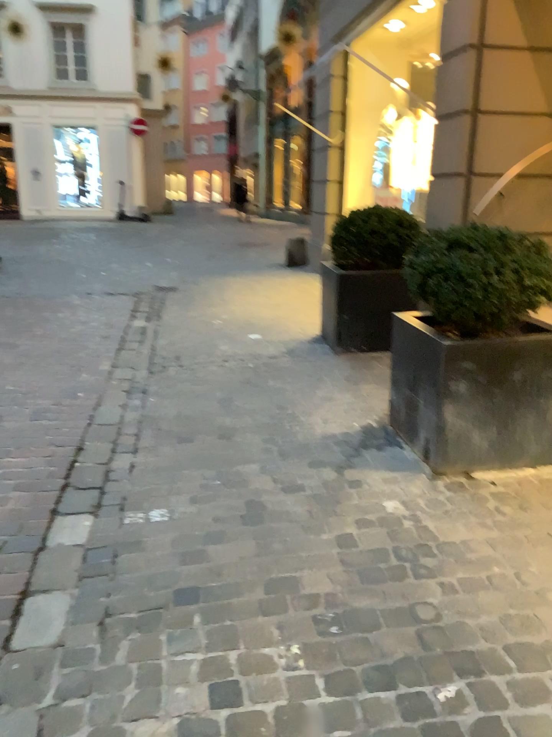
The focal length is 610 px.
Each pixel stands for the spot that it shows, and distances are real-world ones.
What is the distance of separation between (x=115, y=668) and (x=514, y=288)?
1936 millimetres

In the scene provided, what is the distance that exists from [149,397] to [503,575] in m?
2.27

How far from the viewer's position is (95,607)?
73.3 inches

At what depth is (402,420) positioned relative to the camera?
307 centimetres

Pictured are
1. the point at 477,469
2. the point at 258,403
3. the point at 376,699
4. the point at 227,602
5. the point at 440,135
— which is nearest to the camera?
the point at 376,699

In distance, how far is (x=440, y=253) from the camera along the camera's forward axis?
8.64ft

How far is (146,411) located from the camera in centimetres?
341

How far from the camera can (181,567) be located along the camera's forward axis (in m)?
2.05

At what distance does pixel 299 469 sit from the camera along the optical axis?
2.74 meters

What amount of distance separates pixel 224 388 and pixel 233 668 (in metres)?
2.26

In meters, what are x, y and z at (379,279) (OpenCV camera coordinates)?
(0.74, -0.57, 4.31)

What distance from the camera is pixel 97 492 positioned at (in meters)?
2.56

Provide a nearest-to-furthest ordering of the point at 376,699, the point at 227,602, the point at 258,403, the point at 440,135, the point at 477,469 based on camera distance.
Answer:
the point at 376,699, the point at 227,602, the point at 477,469, the point at 258,403, the point at 440,135

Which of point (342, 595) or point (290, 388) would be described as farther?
point (290, 388)

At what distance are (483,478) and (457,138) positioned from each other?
104 inches

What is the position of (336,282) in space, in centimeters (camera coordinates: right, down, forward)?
(44, -56, 436)

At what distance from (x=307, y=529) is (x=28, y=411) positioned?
1.90 metres

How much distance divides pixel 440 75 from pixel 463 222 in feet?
3.47

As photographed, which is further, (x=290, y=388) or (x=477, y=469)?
(x=290, y=388)

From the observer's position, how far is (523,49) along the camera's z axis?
408cm

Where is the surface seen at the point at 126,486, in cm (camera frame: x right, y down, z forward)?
(-63, 54, 260)

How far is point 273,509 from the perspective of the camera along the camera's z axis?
2.41 m

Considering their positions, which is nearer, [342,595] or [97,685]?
[97,685]
